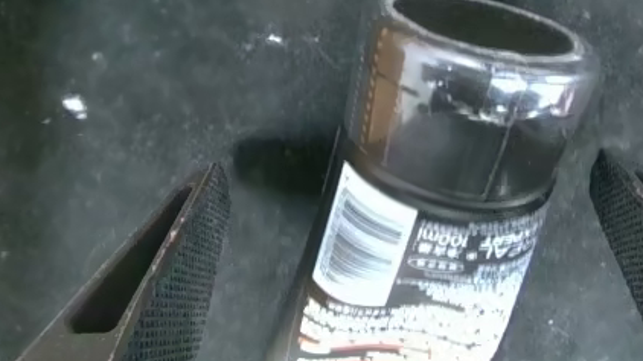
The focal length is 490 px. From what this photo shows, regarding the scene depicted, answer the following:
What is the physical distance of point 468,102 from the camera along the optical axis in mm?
81

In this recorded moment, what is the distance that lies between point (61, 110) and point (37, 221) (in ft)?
0.119

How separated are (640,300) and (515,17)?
0.065 metres

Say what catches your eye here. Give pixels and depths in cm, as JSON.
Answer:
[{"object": "black printed squeeze tube", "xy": [418, 245], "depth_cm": 10.1}]

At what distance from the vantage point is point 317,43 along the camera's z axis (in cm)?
12.3

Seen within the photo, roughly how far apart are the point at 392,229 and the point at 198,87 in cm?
6.4

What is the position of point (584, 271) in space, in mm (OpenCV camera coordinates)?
(80, 28, 141)

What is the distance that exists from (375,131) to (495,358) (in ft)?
0.341

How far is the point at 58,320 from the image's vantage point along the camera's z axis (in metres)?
0.080

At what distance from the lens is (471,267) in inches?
4.06

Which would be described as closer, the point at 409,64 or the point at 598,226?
the point at 409,64

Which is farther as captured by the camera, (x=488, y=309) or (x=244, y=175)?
(x=244, y=175)

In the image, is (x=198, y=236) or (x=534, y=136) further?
(x=198, y=236)

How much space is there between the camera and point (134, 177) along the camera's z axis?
142 mm

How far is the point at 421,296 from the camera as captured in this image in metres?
0.115

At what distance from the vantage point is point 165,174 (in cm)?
14.0

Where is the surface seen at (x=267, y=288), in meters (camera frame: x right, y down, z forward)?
(-0.016, 0.033, 0.152)

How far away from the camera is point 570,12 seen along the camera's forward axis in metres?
0.114
